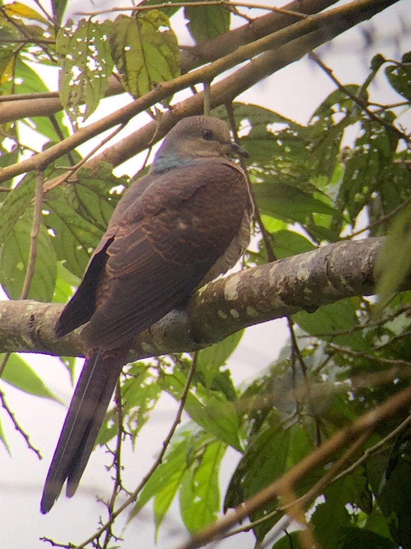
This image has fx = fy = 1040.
Before I do anything, I need to know how wide the thin branch near (x=34, y=235) is. (in inches) Digits only. 0.2
